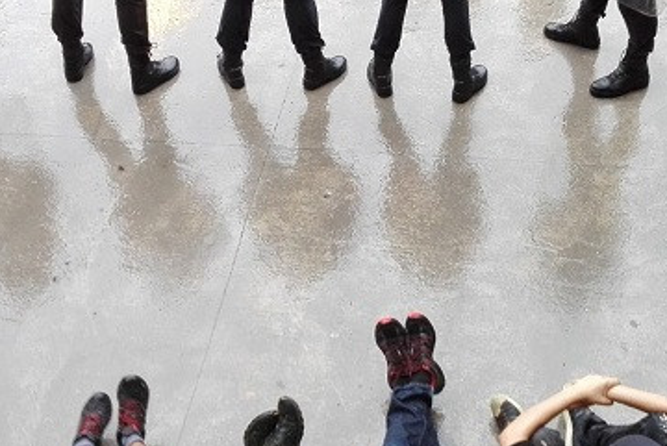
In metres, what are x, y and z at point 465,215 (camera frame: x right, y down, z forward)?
(0.58, -0.03, 4.73)

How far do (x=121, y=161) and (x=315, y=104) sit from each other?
3.26 ft

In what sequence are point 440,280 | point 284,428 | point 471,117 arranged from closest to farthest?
point 284,428 < point 440,280 < point 471,117

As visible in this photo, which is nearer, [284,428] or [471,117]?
[284,428]

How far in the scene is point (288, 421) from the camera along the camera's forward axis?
373 cm

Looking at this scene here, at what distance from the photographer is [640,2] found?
5028 mm

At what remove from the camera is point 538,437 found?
3581mm

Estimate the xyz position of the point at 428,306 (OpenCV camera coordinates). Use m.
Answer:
(0.38, 0.33, 4.33)

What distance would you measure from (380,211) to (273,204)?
1.58ft

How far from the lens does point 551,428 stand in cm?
381

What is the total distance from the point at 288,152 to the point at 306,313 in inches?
41.7

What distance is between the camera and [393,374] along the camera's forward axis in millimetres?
3861

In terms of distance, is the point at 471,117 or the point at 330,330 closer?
the point at 330,330

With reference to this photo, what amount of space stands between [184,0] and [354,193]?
2019 mm

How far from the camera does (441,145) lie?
5120mm

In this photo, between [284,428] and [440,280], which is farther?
[440,280]

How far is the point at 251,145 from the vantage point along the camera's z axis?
5200mm

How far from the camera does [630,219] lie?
4.64 meters

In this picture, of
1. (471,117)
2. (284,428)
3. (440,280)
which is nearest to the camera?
(284,428)

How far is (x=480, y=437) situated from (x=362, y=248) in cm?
107

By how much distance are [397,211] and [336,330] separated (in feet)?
2.43

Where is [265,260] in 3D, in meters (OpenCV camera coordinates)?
(-0.28, 0.15, 4.59)

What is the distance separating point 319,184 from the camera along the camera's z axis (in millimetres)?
4945
